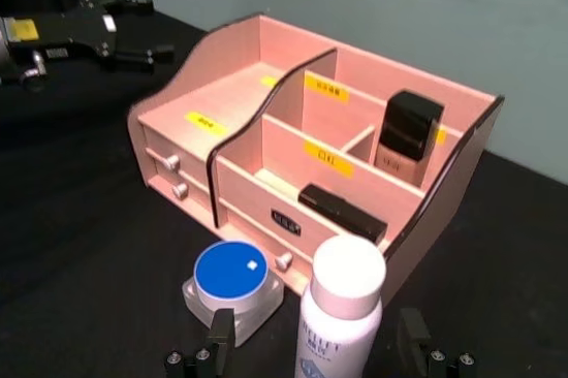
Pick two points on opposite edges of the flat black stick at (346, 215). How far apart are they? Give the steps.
Actual size: about 7.8 cm
Edges: (302, 190), (382, 236)
Size in pixels = sqrt((382 - 302)^2 + (236 - 190)^2) = 92 px
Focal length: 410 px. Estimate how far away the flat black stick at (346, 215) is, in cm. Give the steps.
Depth = focal length * actual size / size in pixels = 410 * 7.8 / 92 = 34.8 cm
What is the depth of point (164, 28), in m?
0.768
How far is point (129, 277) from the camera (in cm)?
35.0
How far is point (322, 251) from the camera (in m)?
0.203
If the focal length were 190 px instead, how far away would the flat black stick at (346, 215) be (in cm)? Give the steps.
Depth = focal length * actual size / size in pixels = 190 * 7.8 / 92 = 16.1 cm
